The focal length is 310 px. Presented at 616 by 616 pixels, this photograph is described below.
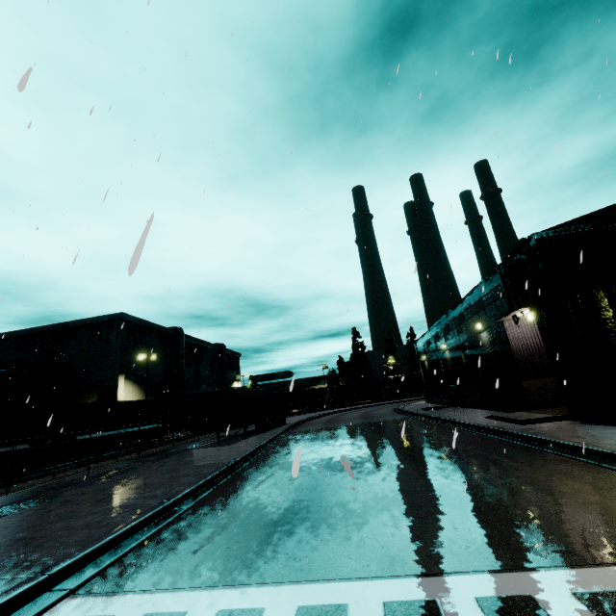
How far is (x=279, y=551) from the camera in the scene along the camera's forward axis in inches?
209

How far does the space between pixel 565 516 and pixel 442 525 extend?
2.04 meters

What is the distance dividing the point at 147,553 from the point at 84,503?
205 inches

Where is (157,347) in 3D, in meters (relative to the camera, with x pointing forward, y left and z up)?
(46.44, 22.71, -6.02)

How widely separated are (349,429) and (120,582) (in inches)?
762

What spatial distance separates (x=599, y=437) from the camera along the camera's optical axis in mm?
9430

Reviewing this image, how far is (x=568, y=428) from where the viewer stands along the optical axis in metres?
11.4

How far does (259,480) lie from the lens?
417 inches

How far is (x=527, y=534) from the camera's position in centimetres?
483

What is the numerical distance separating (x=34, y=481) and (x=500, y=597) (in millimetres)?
19932

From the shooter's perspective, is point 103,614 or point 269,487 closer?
point 103,614

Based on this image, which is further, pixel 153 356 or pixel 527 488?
pixel 153 356

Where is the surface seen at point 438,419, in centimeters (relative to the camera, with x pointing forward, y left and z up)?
(2070, -877, -747)

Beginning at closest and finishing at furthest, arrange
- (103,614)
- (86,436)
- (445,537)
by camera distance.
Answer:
(103,614) < (445,537) < (86,436)

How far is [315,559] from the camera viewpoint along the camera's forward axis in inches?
193

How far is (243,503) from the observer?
823 centimetres

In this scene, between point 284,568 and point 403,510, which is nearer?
point 284,568

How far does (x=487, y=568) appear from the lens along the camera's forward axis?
162 inches

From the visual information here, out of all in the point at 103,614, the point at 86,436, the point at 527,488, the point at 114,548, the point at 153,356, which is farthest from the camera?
the point at 153,356

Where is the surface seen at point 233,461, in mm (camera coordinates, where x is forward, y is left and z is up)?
(13406, 3247, -6682)

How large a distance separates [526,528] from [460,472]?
379 cm

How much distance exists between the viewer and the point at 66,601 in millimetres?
4633

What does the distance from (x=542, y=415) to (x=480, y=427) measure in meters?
2.64
